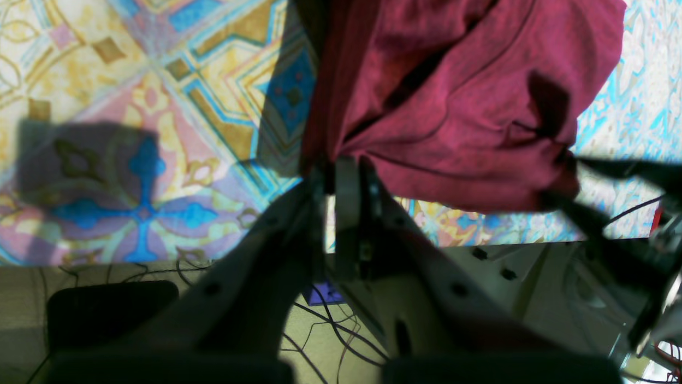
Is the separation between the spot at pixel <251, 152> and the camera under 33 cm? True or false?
true

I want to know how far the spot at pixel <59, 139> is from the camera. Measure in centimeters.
11.3

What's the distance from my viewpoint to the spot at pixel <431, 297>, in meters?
0.063

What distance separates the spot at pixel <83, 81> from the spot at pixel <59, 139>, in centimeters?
2.4

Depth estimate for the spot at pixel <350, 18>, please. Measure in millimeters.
139

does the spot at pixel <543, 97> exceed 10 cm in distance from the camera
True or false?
true

